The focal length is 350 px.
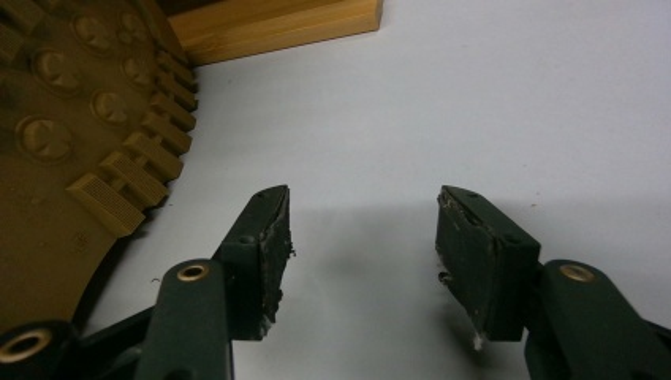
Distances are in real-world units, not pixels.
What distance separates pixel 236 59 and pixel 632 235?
0.726 ft

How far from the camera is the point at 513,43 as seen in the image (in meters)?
0.15

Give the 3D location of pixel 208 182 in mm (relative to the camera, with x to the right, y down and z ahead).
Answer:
(-63, -3, 170)

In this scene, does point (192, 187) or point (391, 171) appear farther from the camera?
point (192, 187)

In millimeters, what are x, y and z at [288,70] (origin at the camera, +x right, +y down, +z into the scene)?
(-27, -70, 201)

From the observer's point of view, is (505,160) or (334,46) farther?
(334,46)

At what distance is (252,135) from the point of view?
0.586ft

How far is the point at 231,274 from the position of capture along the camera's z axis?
73 mm

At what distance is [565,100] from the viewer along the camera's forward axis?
129 millimetres

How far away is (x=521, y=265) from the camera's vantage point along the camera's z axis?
65 millimetres

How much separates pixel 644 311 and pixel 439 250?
0.170ft

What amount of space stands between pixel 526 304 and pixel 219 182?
0.14 metres

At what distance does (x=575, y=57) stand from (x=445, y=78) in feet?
0.17

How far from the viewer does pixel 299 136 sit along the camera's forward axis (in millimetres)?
166

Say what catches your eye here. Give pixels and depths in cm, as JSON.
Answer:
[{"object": "ridged sole", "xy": [70, 143], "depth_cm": 12.8}]

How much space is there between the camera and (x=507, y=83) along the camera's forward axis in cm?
14.3

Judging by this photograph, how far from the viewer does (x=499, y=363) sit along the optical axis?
7.9 centimetres

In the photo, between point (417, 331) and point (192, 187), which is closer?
point (417, 331)
